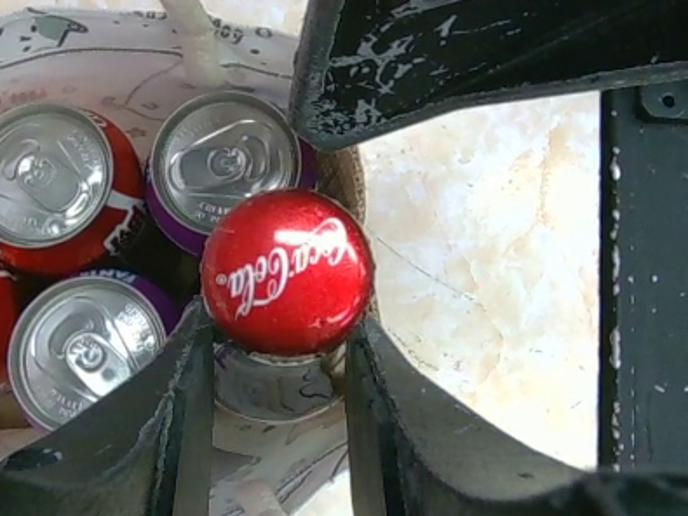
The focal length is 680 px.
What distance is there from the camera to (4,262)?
239mm

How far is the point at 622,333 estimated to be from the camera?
0.36m

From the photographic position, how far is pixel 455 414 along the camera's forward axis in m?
0.09

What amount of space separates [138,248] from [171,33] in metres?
0.09

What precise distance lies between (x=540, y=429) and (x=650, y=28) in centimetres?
29.2

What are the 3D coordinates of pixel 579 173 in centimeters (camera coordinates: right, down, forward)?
(12.5, -4.5, 37.5)

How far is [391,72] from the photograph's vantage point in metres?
0.11

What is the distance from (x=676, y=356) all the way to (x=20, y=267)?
1.036ft

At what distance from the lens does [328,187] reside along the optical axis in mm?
238

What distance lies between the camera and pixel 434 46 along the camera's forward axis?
101 millimetres

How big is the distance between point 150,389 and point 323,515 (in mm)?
58

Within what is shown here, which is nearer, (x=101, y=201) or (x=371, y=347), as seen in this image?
(x=371, y=347)

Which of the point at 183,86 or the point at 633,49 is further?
the point at 183,86

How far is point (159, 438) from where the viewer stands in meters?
0.08

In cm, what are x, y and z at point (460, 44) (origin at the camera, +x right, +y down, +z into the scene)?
(1.7, -3.1, 10.0)

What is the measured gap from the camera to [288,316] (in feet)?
0.35

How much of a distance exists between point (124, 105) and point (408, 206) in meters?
0.17

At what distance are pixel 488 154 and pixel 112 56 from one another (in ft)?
0.71

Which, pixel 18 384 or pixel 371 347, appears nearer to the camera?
pixel 371 347

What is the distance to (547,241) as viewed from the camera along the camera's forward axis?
0.37 metres

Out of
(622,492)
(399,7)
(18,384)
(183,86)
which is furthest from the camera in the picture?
(183,86)

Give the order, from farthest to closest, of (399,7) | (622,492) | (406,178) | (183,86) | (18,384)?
1. (406,178)
2. (183,86)
3. (18,384)
4. (399,7)
5. (622,492)

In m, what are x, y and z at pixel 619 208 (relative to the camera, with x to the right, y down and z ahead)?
(0.144, -0.026, 0.372)
